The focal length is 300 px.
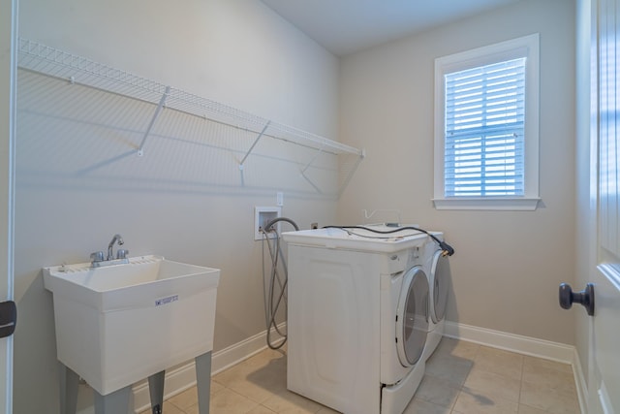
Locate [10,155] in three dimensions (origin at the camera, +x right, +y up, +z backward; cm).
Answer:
(-48, 8, -48)

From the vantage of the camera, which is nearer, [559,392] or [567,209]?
[559,392]

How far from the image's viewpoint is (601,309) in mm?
554

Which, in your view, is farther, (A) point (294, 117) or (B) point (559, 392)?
(A) point (294, 117)

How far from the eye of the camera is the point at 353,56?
314 cm

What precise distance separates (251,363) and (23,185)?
5.52 ft

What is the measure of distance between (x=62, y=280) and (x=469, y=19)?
3232 mm

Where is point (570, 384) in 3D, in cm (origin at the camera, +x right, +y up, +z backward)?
(163, -111, -187)

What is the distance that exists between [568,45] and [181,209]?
2872mm

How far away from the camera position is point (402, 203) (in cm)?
283

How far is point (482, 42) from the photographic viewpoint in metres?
2.44

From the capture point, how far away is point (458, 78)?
8.41 feet

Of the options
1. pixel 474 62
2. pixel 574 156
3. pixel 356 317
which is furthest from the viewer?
pixel 474 62

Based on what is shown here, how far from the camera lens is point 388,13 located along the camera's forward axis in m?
2.43

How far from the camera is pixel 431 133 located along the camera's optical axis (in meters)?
2.67

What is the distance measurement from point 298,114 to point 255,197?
3.02ft

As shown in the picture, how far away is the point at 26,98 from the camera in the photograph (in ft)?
4.09

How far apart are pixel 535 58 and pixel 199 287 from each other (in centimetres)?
277

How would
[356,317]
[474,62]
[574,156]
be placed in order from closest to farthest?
[356,317]
[574,156]
[474,62]

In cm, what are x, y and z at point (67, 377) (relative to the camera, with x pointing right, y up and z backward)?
(-104, -73, -129)

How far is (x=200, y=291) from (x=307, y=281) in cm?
61

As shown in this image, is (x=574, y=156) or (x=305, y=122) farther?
(x=305, y=122)

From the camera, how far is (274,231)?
2.43m
